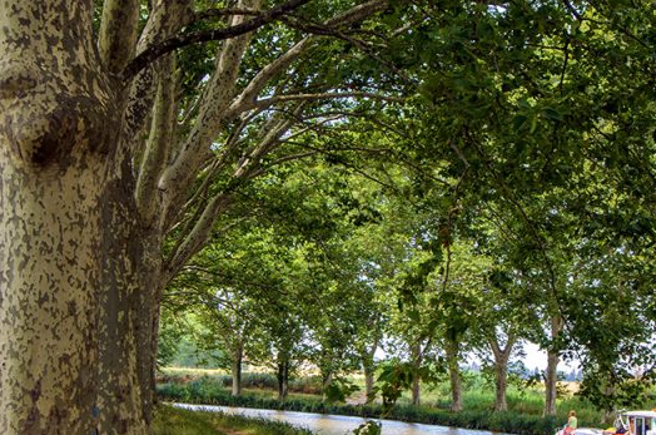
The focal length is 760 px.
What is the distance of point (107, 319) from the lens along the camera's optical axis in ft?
29.2

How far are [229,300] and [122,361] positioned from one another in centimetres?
2077

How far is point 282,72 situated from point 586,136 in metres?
8.50

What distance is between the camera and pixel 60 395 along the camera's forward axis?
15.8 ft

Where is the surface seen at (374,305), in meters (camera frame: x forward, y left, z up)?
(23.85, -1.49, -2.77)

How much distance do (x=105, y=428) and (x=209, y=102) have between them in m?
4.68

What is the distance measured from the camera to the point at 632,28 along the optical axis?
7.94 m

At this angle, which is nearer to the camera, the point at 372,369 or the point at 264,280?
the point at 372,369

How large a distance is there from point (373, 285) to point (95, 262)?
19718 mm

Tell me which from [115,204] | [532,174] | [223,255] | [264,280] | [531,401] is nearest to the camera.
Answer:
[532,174]

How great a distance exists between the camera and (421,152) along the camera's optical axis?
10409 millimetres

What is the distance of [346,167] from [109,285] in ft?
31.6

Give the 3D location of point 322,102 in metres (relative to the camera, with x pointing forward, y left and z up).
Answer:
(16.97, 0.09, 2.48)

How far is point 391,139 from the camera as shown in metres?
15.8

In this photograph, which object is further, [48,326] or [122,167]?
[122,167]

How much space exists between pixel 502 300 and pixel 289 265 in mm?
19493

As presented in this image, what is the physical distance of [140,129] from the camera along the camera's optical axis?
31.2 feet

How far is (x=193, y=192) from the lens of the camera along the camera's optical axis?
19260mm

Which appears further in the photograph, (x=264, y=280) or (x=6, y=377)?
(x=264, y=280)

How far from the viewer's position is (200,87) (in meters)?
15.8

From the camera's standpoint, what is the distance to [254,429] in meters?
30.2

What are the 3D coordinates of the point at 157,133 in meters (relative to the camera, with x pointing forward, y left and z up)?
(10.76, 2.31, 1.12)

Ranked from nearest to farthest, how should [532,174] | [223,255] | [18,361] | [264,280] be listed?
[18,361], [532,174], [264,280], [223,255]
